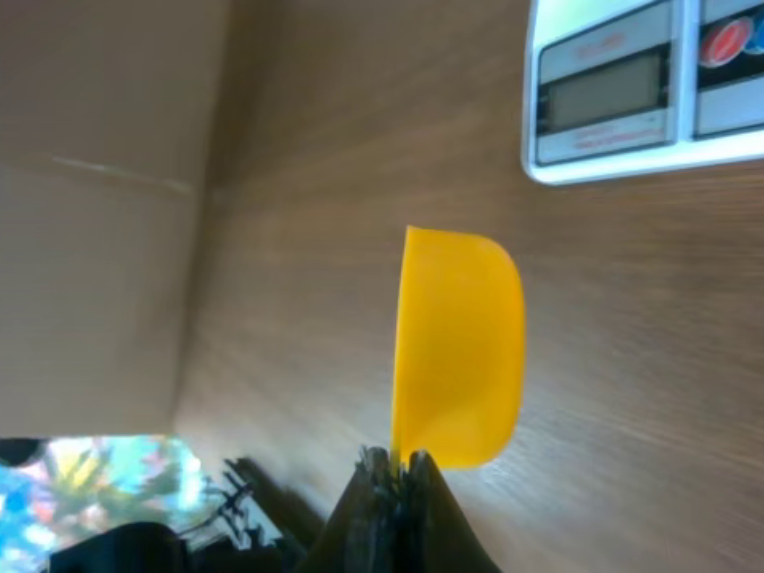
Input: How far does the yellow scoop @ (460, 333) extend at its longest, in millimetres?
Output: 54
